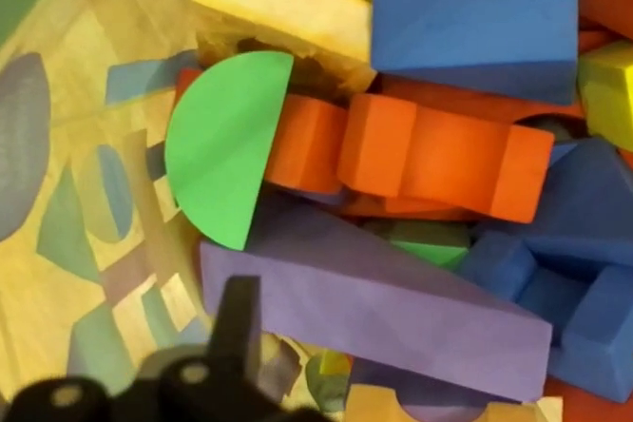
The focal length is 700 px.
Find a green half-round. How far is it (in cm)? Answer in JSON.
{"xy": [225, 147], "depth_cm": 27.2}
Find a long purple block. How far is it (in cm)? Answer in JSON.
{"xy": [382, 315], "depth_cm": 28.5}
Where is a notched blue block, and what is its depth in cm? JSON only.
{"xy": [605, 327], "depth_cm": 25.6}
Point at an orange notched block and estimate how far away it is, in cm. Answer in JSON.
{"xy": [449, 157], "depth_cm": 27.8}
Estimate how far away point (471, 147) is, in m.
0.277
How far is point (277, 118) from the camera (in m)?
0.273
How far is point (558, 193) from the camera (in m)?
0.296
